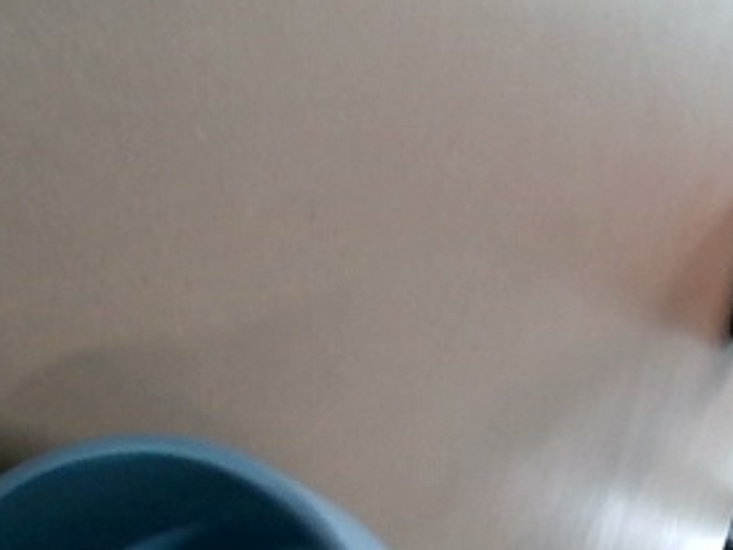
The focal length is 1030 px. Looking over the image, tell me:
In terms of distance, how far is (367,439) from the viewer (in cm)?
30.0

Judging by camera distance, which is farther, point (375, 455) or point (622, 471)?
point (622, 471)

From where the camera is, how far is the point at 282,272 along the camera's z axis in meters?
0.236

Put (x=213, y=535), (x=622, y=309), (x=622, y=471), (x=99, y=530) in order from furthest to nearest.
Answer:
(x=622, y=471), (x=622, y=309), (x=213, y=535), (x=99, y=530)

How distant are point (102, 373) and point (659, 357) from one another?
505 millimetres

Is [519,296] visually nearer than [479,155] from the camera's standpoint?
No

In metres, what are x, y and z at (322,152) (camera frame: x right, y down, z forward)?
(-0.009, -0.028, 0.237)

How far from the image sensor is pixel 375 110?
0.252 m

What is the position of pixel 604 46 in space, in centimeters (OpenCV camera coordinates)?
(8.9, -8.5, 38.1)

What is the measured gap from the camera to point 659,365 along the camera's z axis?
64.3 cm

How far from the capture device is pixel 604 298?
1.584ft

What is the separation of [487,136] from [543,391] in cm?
16.1

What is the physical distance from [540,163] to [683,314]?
0.348m

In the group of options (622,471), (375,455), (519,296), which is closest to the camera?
(375,455)

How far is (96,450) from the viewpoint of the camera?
0.163m

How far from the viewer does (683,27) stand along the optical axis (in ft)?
1.530

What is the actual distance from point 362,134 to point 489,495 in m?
0.213

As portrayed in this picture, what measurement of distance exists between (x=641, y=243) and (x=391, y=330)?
259 millimetres

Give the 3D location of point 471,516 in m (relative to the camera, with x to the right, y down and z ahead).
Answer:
(0.042, 0.096, 0.404)

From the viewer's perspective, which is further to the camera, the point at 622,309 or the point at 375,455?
the point at 622,309

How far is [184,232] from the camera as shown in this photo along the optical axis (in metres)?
0.201

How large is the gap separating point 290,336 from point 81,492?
0.273ft

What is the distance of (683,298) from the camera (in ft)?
2.136
